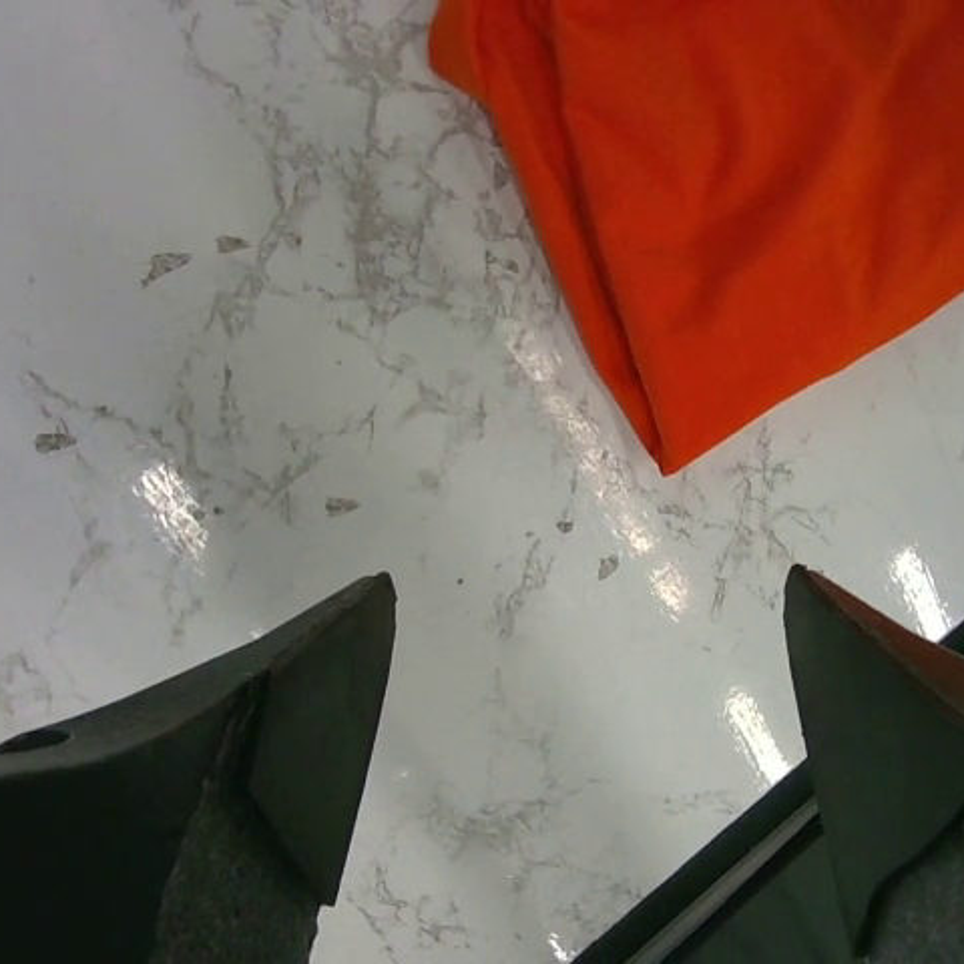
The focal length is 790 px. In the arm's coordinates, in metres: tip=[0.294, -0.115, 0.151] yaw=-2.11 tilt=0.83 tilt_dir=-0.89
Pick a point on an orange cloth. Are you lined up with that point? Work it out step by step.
Orange cloth: at (764, 181)
Going straight down, the gripper lands at: (448, 493)
Error right in the image ≈ 0.111 m
Error up in the image ≈ 0.111 m
Image right, in the arm's axes = (cos(yaw), sin(yaw)) = (cos(-2.11), sin(-2.11)) = (-0.513, -0.858)
Image up, in the arm's axes = (-sin(yaw), cos(yaw)) = (0.858, -0.513)
Move = error right × image right + error up × image up = 0.111 × (-0.513, -0.858) + 0.111 × (0.858, -0.513) = (0.038, -0.152) m
Target = tip + move = (0.294, -0.115) + (0.038, -0.152) = (0.332, -0.267) m
Distance to move = √(0.038² + (-0.152)²) = 0.157 m
Lined up (within 0.02 m)? 0.157 ≥ 0.02, so no
